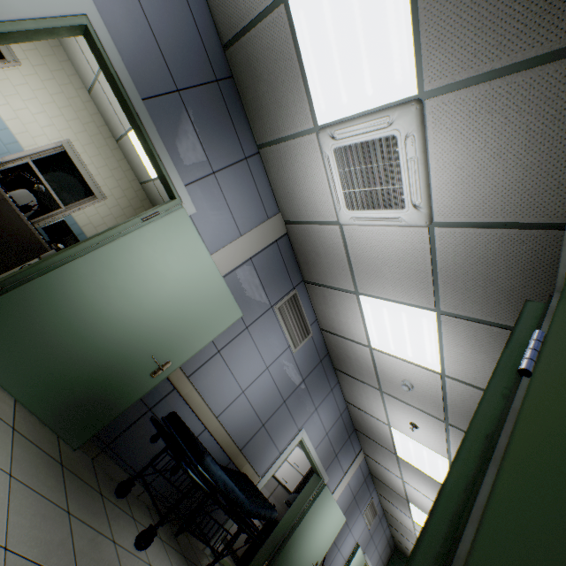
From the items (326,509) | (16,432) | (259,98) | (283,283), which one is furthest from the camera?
(326,509)

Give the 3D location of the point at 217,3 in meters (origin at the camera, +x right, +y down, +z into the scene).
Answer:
(-0.64, -2.73, 2.76)

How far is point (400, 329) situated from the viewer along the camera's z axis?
139 inches

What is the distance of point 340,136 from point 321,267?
1757mm

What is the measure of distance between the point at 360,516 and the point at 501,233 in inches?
327

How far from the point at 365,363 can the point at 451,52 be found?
3.90m

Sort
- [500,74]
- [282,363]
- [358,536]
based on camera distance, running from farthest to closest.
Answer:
[358,536] → [282,363] → [500,74]

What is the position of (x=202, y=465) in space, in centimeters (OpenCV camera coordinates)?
(-71, 163, 252)

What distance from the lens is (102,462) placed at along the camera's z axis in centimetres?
291

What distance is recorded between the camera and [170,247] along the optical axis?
9.48ft

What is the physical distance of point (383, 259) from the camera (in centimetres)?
311

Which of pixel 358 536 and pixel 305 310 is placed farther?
pixel 358 536

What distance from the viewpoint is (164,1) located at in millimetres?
2611

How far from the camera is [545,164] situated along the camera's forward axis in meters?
1.79

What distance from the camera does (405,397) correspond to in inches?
169

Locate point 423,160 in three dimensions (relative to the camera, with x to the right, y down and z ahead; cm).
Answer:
(111, -97, 224)

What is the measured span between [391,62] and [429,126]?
0.53 m

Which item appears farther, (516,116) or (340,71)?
(340,71)

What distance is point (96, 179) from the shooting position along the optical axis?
21.6ft

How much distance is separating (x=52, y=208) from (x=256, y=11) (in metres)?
6.15

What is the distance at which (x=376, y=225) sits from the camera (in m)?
2.94

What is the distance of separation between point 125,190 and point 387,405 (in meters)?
7.48

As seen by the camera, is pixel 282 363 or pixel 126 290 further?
pixel 282 363
